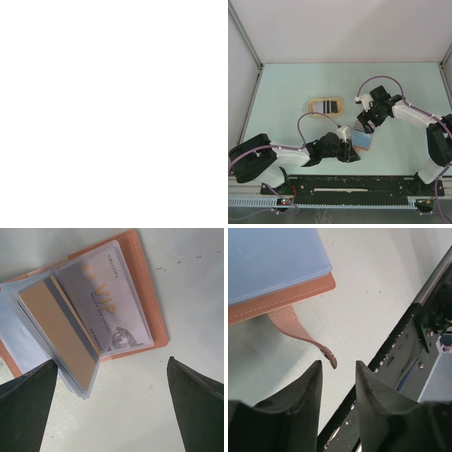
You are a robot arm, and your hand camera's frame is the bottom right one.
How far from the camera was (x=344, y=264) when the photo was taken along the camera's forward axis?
0.658ft

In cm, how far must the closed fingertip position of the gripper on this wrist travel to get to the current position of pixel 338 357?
5.2

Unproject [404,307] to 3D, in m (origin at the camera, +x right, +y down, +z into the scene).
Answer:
(0.092, -0.046, 0.287)

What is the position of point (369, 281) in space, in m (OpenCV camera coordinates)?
(0.034, -0.067, 0.229)

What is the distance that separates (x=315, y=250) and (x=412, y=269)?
0.198 m

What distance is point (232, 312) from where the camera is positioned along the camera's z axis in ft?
0.381

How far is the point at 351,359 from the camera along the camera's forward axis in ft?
0.708

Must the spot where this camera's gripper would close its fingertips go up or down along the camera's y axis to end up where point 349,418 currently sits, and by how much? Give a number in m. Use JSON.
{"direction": "down", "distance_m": 0.066}

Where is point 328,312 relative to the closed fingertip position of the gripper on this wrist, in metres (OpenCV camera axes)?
(-0.010, -0.044, 0.041)

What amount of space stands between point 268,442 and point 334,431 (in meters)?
0.171

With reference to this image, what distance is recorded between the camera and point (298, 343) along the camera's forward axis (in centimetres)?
16.9

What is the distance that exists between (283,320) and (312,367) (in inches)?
1.66

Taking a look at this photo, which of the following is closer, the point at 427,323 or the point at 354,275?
the point at 354,275

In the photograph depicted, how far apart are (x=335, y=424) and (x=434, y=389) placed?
0.835 ft

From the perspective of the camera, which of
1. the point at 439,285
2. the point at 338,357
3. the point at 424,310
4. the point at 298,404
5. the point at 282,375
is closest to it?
the point at 298,404

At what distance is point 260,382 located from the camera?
0.148 m

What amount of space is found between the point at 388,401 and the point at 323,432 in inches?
5.63

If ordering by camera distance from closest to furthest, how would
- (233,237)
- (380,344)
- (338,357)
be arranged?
(233,237) → (338,357) → (380,344)

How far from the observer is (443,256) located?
380 mm

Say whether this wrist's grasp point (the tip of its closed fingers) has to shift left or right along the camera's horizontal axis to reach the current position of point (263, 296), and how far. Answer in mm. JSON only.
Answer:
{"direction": "left", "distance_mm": 48}

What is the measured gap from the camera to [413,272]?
29.9 cm

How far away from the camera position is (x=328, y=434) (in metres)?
0.198

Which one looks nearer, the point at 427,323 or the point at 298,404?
the point at 298,404

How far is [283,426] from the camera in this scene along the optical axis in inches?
1.91

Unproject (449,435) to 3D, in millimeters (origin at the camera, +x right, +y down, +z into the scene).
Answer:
(16, 15, 30)

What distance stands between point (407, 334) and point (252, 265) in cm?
23.2

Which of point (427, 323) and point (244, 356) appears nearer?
point (244, 356)
